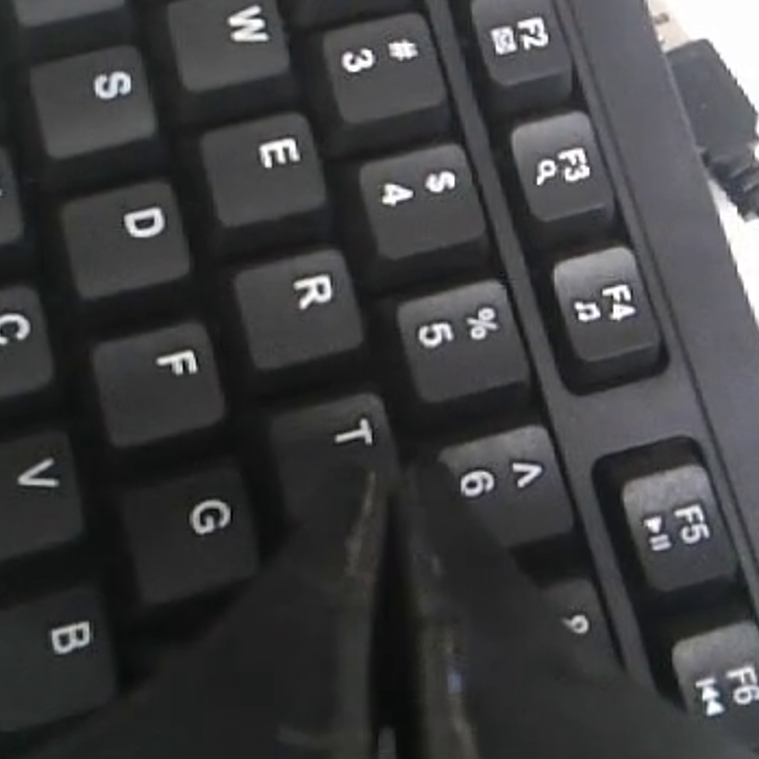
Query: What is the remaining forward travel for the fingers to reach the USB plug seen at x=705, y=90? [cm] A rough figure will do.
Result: 6 centimetres
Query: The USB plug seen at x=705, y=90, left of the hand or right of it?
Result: Right
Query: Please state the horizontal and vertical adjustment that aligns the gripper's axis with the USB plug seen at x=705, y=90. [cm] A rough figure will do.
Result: 5 centimetres to the right; 5 centimetres up
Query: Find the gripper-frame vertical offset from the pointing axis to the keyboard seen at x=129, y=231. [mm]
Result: 34 millimetres up
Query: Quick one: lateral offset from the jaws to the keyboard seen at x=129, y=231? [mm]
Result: 32 millimetres to the left
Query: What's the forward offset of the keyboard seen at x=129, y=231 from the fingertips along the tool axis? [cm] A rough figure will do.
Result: 3 centimetres
